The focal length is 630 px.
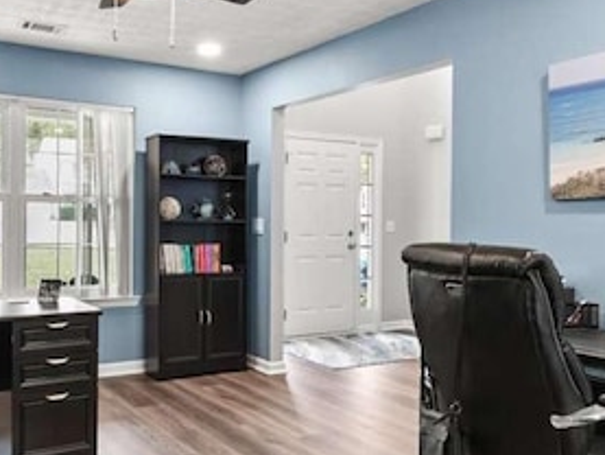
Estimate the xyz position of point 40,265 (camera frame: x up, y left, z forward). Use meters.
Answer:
(-0.31, 2.13, 4.89)

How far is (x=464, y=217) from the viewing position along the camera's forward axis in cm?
383

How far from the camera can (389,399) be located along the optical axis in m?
4.74

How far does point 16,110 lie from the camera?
4730 millimetres

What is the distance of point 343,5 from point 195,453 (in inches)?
114

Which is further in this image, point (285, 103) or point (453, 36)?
point (285, 103)

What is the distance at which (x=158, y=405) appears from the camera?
14.3ft

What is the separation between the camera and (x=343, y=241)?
720 cm

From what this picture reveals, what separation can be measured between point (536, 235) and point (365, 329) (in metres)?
4.18

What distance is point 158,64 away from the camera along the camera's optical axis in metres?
5.42

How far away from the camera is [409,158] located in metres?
7.67

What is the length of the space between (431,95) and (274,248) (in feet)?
10.6

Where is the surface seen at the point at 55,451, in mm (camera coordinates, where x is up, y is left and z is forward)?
(-1115, 1238, 3021)

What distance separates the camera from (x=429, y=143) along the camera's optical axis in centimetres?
762

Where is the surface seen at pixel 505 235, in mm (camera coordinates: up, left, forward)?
(-41, -1097, 3600)

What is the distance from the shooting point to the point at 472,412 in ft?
6.97

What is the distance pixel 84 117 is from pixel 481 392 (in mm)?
4063

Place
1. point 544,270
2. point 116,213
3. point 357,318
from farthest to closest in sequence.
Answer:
point 357,318, point 116,213, point 544,270

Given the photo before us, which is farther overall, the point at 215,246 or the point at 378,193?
the point at 378,193

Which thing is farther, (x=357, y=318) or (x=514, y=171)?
(x=357, y=318)

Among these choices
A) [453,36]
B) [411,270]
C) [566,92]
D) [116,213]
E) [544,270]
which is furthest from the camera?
[116,213]

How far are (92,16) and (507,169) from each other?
2810 mm

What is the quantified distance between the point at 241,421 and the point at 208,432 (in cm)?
30
